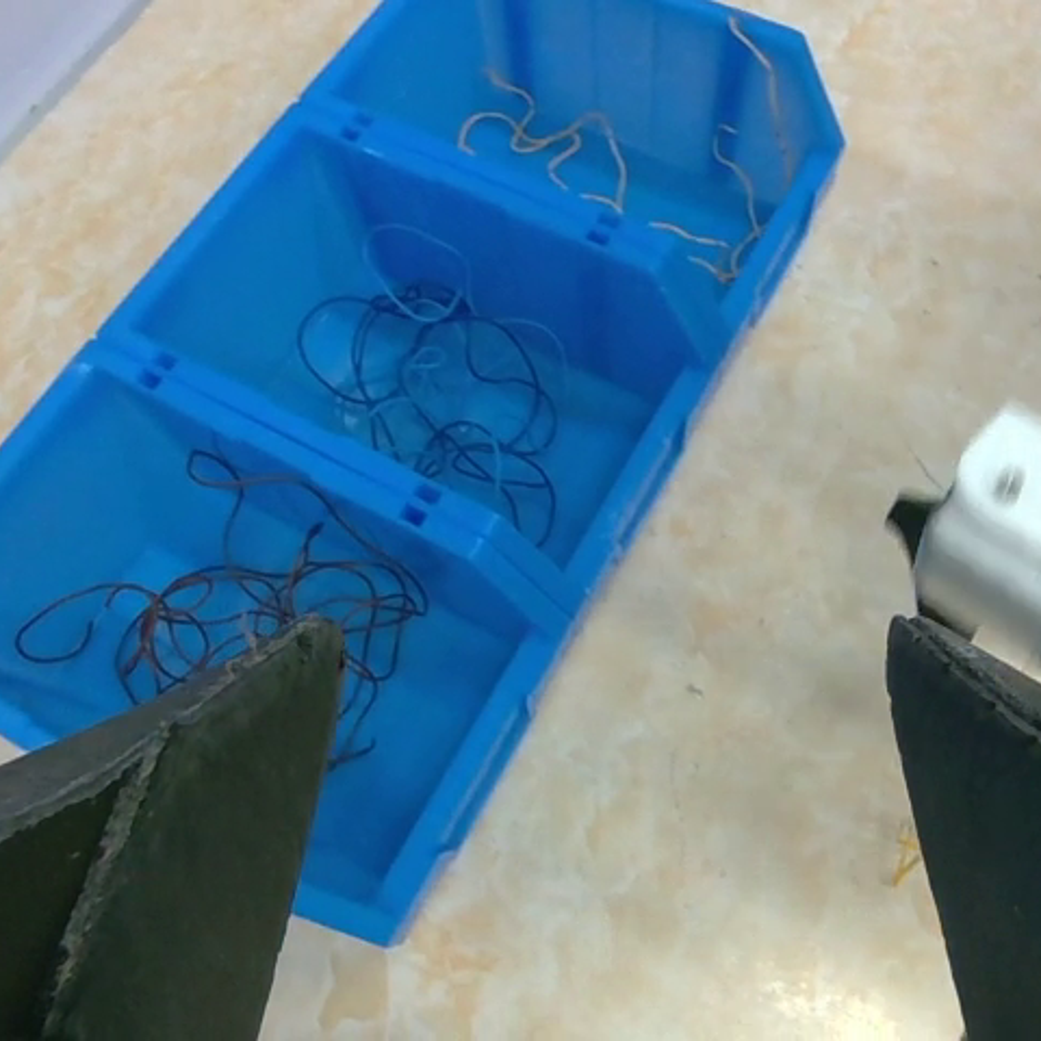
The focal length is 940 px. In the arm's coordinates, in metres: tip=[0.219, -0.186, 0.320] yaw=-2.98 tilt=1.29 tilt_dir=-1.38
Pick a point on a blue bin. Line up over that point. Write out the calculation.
Blue bin: at (87, 508)
Where the gripper would land: (672, 833)
Error right in the picture ≈ -0.262 m
Error up in the picture ≈ 0.135 m
Picture right, in the arm's axes = (cos(yaw), sin(yaw)) = (cos(-2.98), sin(-2.98)) = (-0.987, -0.161)
Picture up, in the arm's axes = (-sin(yaw), cos(yaw)) = (0.161, -0.987)
Move = error right * picture right + error up * picture up = -0.262 * (-0.987, -0.161) + 0.135 * (0.161, -0.987) = (0.280, -0.091) m
Target = tip + move = (0.219, -0.186) + (0.280, -0.091) = (0.499, -0.277) m
Length of the move = sqrt(0.280^2 + (-0.091)^2) = 0.294 m
Lined up before the move (within 0.02 m)? 0.294 >= 0.02, so no
